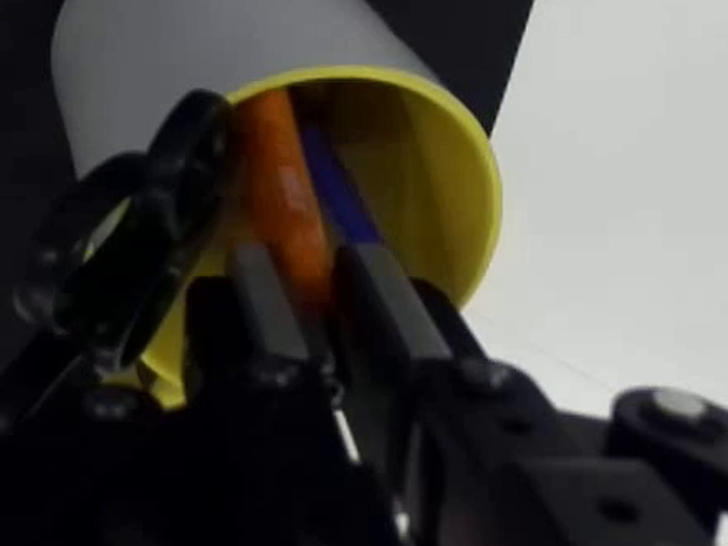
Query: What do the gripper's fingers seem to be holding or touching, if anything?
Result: The fingers seem to be around an orange pen-like object.
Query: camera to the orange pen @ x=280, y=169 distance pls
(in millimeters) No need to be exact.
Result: 195 millimeters.
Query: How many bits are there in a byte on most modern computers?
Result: Eight bits
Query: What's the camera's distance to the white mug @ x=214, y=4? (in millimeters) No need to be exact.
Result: 231 millimeters.
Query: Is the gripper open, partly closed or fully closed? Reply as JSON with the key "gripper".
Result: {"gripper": "partly closed"}
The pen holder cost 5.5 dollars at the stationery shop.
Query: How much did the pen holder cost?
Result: The pen holder cost 5.5 dollars.
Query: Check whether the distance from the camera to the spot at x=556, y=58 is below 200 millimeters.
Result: No.
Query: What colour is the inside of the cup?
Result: Yellow
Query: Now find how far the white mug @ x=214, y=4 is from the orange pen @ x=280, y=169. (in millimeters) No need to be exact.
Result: 55 millimeters.
